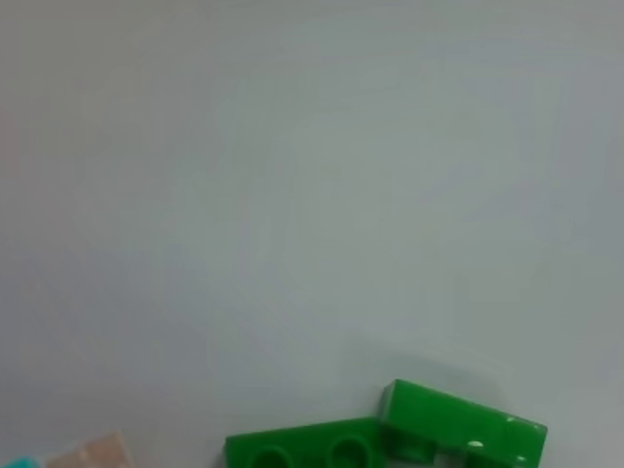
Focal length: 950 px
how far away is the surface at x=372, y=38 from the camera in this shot It's roughly 22.7 cm from the lens.
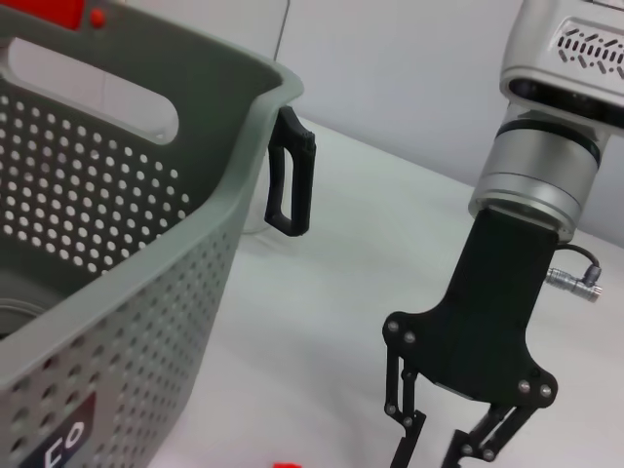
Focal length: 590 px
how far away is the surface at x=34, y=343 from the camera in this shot It's roughly 13.2 cm from the lens.
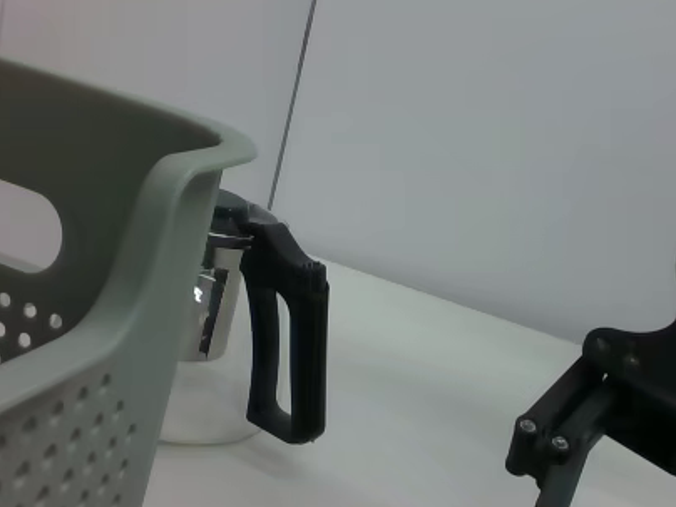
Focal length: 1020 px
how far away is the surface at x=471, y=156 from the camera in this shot It's roughly 87.3 cm from the lens.
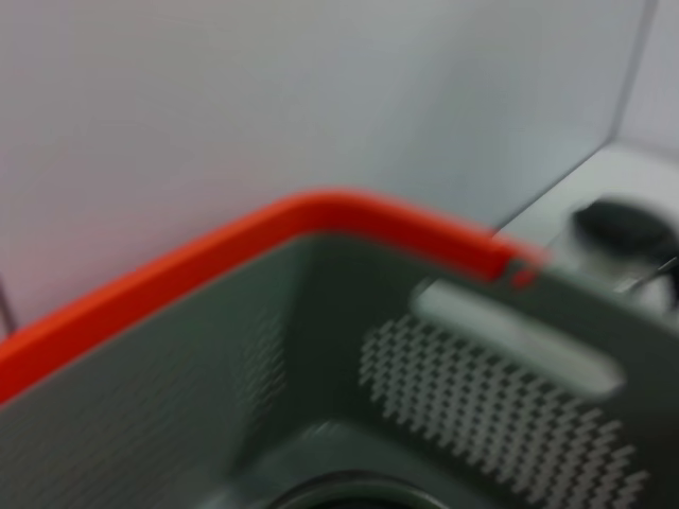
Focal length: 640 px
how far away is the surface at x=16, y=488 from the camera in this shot It's roughly 28.2 cm from the lens.
